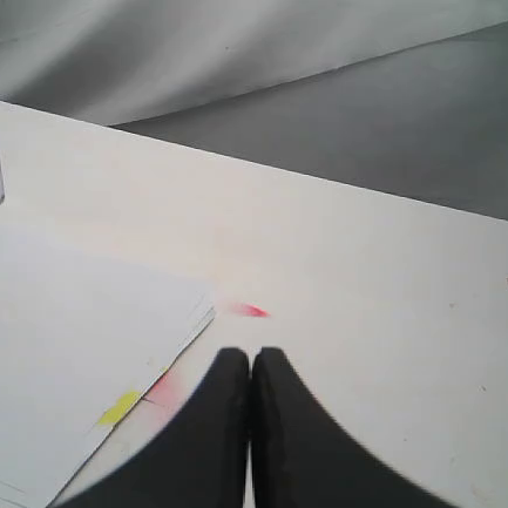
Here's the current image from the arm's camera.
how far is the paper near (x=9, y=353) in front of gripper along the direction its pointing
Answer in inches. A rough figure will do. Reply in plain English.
The approach-axis offset between the TCP and the paper near (x=9, y=353) is 10 inches.
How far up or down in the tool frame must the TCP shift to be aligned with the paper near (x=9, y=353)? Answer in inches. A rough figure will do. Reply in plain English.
The TCP, moving up or down in the gripper's own frame to center on the paper near (x=9, y=353), needs to go 5 inches down.
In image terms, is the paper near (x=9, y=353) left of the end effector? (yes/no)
yes
